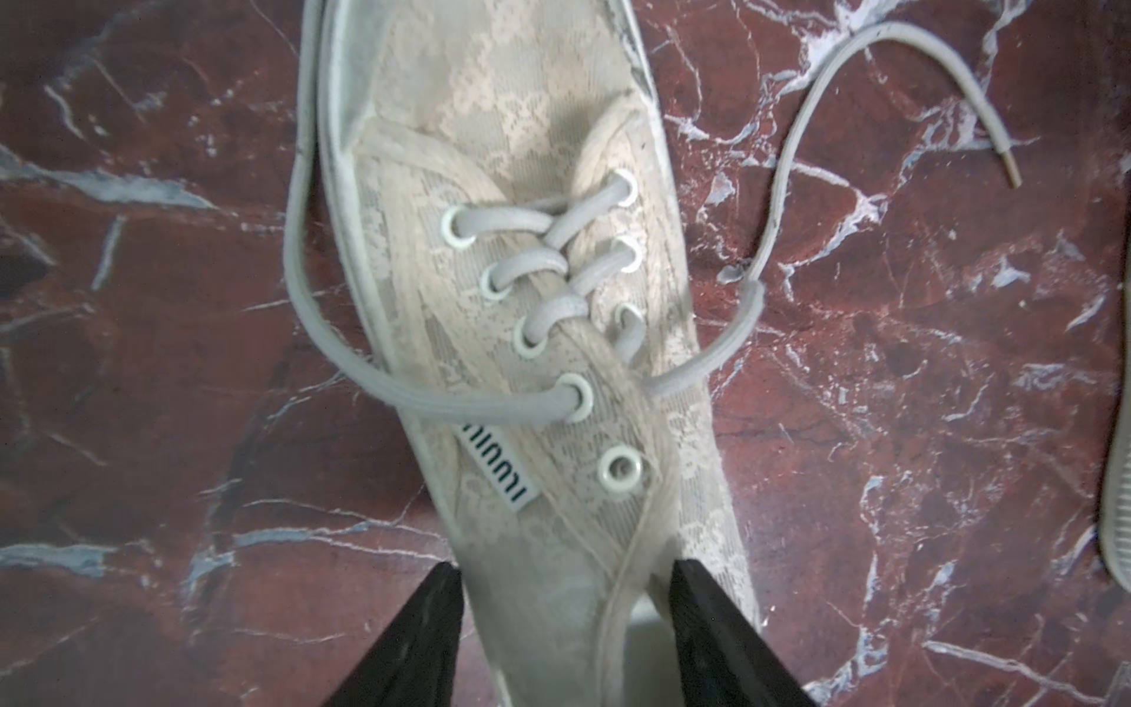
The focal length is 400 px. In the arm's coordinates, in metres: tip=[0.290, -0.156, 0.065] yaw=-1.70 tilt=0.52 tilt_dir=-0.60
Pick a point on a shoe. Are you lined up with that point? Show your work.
Shoe: pixel (539, 372)
Spot straight below the gripper: (564, 576)
Gap right in the picture ~ -0.007 m
Gap up in the picture ~ 0.046 m
Picture right, in the arm's axes = (cos(yaw), sin(yaw)) = (cos(-1.70), sin(-1.70)) = (-0.129, -0.992)
Picture up, in the arm's axes = (-sin(yaw), cos(yaw)) = (0.992, -0.129)
Move = gap right * picture right + gap up * picture up = -0.007 * (-0.129, -0.992) + 0.046 * (0.992, -0.129) = (0.047, 0.001) m
Target = tip + move = (0.290, -0.156) + (0.047, 0.001) = (0.337, -0.155) m
Distance to move = sqrt(0.047**2 + 0.001**2) = 0.047 m
Lined up (within 0.02 m)? 0.047 >= 0.02, so no
